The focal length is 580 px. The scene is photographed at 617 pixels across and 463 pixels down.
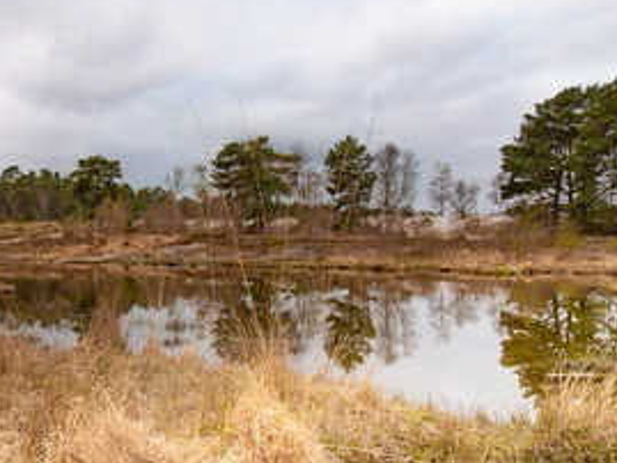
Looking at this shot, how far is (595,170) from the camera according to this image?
42855 millimetres

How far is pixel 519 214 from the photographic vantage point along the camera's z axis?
150ft

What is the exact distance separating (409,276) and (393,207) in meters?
4.72

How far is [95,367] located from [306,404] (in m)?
3.03

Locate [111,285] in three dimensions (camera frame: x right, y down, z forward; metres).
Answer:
(-7.01, 1.94, 19.27)

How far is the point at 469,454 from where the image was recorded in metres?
4.32

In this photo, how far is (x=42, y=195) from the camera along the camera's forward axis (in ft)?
191

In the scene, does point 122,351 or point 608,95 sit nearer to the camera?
point 122,351

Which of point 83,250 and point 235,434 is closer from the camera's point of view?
point 235,434

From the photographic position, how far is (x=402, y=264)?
27.3 m

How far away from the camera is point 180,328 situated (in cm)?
1059

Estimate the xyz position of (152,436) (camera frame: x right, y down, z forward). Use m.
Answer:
(-0.91, 1.19, 3.16)

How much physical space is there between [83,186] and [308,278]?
1681 inches

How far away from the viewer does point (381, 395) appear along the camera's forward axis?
5.96 m

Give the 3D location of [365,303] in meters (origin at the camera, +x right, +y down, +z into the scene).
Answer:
(1.31, 1.91, 15.46)

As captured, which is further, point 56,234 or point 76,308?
point 56,234

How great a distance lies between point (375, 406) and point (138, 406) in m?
2.26

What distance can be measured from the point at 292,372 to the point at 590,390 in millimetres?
2474

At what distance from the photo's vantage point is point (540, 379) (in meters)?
7.54

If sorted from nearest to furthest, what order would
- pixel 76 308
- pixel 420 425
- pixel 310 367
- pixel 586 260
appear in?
pixel 420 425 < pixel 310 367 < pixel 76 308 < pixel 586 260

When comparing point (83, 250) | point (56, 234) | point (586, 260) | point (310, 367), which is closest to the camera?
point (310, 367)

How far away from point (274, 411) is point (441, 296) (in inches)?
571

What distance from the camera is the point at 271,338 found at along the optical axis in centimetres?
472
